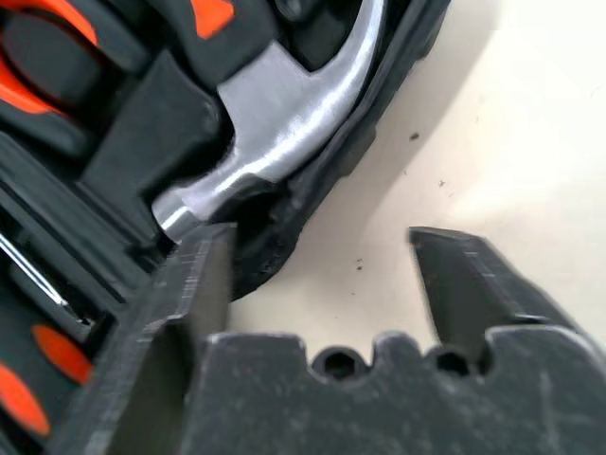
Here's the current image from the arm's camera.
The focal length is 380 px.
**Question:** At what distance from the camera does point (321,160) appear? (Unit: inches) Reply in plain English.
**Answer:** The estimated depth of point (321,160) from the camera is 4.2 inches.

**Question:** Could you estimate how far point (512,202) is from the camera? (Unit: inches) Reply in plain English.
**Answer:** Point (512,202) sits 4.4 inches from the camera.

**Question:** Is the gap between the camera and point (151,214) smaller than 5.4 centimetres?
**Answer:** no

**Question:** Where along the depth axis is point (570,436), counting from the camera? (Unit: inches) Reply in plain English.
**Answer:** Relative to the camera, point (570,436) sits at a depth of 1.7 inches.

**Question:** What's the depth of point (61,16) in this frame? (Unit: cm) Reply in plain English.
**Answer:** Along the camera's viewing axis, point (61,16) is 12.1 centimetres out.

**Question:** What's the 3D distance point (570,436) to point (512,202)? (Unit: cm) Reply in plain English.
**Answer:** distance from point (570,436) to point (512,202) is roughly 8.2 centimetres

